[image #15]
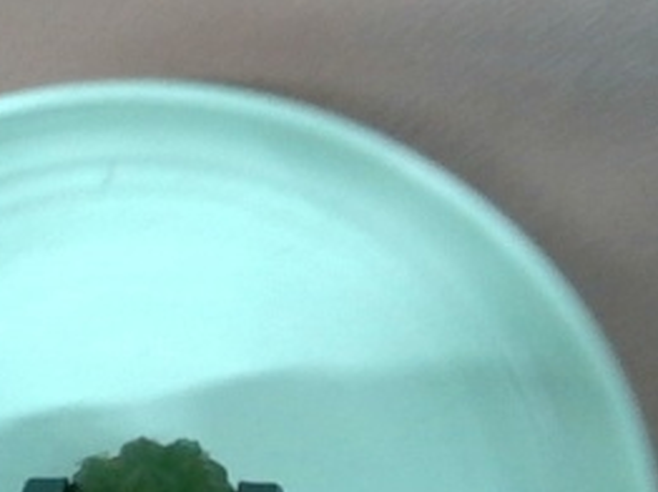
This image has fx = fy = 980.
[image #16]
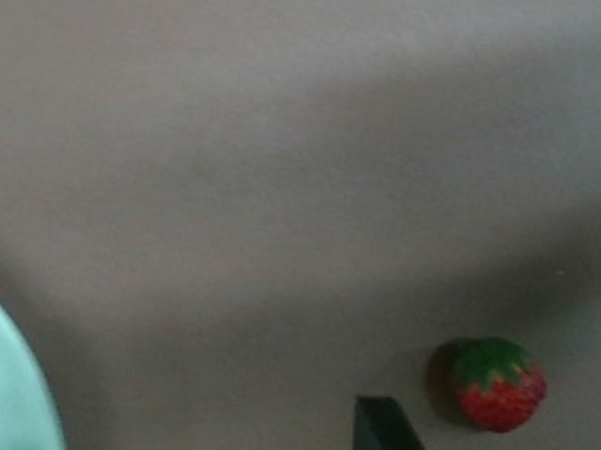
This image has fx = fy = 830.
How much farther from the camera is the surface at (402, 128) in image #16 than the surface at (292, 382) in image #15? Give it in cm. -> 12.8 cm.
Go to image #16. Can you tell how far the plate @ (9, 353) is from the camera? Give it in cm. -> 25.2 cm.
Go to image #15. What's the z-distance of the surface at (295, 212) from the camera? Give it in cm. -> 18.7 cm.
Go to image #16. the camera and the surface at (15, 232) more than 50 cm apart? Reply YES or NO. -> NO.
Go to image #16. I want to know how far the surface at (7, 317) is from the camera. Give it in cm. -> 27.4 cm.
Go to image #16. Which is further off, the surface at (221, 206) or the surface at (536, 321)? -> The surface at (536, 321).
